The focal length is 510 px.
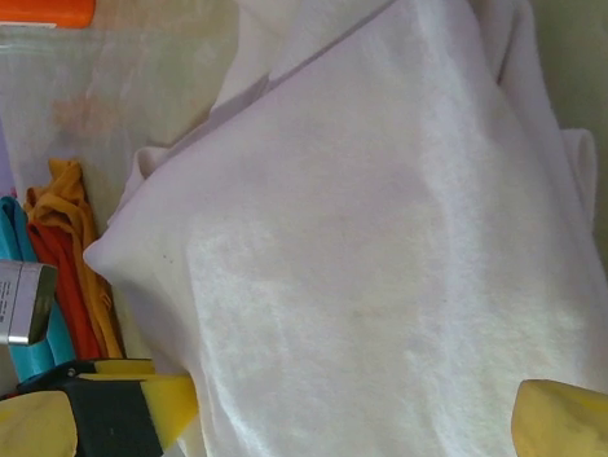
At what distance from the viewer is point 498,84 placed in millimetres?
120

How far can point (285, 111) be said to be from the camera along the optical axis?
6.51 inches

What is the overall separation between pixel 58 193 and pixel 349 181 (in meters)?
0.329

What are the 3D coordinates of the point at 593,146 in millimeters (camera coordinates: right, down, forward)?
(66, -19, 117)

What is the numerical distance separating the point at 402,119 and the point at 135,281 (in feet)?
0.589

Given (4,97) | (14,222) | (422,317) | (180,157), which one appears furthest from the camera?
(4,97)

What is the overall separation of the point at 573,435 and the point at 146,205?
0.198 m

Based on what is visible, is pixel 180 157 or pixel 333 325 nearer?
pixel 333 325

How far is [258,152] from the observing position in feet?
0.583

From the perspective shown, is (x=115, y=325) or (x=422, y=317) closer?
(x=422, y=317)

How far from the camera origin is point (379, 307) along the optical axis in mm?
156

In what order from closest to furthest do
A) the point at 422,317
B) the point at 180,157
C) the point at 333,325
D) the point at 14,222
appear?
the point at 422,317 → the point at 333,325 → the point at 180,157 → the point at 14,222

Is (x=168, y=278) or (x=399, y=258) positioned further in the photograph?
(x=168, y=278)

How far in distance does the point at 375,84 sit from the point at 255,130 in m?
0.052

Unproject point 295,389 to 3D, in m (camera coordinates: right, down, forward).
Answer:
(-0.003, 0.061, 0.192)

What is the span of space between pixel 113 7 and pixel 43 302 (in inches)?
7.28

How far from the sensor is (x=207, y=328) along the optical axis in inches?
8.75

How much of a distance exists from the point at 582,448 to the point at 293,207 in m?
0.114

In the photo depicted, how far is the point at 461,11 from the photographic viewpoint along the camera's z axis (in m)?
0.118

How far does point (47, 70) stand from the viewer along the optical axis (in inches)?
17.15

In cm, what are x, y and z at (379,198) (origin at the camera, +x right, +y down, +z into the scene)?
(2.2, -0.9, 14.8)

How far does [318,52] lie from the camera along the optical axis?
15.8cm

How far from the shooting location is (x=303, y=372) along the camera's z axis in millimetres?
188
